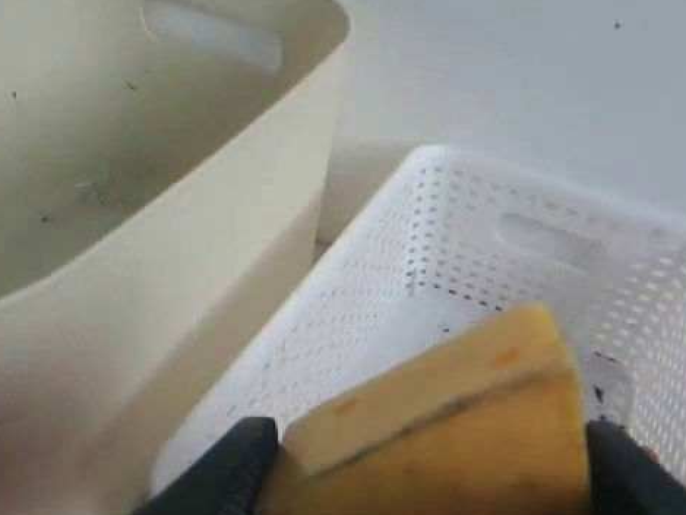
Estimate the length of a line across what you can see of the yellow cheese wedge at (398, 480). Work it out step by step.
True size ≈ 4.5 cm
Opposite edges: (266, 483), (586, 477)
Size in the image = √((586 - 266)² + (483 - 477)²) = 320 px
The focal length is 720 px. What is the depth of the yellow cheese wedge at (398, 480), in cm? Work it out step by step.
Depth = focal length × true size / size in the image = 720 × 4.5 / 320 = 10.1 cm
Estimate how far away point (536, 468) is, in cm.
9.7
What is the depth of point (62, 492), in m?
0.217
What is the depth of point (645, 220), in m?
0.316
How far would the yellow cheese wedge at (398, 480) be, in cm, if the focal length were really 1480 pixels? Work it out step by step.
Depth = focal length × true size / size in the image = 1480 × 4.5 / 320 = 20.8 cm
